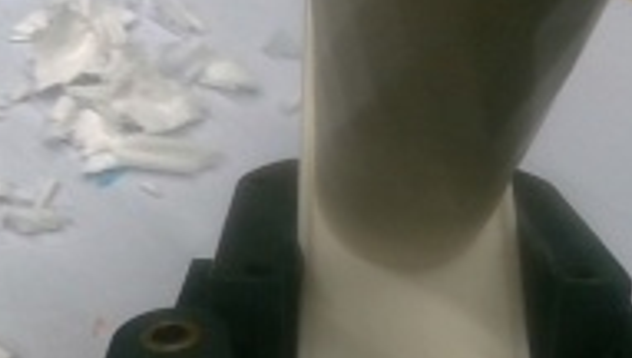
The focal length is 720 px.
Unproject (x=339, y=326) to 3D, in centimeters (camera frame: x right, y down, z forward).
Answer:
(0.3, 1.7, 8.4)

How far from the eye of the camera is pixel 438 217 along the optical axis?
0.086 metres

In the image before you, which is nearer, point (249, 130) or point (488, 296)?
point (488, 296)

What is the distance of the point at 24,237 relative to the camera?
24.3 centimetres

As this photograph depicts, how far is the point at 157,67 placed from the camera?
305 millimetres

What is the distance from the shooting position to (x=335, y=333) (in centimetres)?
8.4

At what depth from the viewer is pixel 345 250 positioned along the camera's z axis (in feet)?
0.295

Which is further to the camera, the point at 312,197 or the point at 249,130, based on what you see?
the point at 249,130

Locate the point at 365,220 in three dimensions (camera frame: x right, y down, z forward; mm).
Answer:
(6, 5, 88)

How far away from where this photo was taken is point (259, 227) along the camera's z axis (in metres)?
0.090

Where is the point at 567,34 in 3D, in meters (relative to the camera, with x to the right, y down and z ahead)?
(0.023, -0.013, 0.064)

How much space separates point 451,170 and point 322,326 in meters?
0.024

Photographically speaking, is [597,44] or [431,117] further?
[597,44]

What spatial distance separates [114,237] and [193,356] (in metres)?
0.187

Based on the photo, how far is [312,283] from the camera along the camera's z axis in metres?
0.088

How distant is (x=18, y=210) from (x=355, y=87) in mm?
207

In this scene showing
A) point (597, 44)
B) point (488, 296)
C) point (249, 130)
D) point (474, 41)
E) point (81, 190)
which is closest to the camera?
point (474, 41)

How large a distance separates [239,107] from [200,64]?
0.030 metres

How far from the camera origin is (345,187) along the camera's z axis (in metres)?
0.086

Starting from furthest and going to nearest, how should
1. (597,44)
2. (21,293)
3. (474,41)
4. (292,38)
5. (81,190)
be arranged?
(597,44)
(292,38)
(81,190)
(21,293)
(474,41)

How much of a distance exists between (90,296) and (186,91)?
0.101m

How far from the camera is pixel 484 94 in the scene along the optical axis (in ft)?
0.225
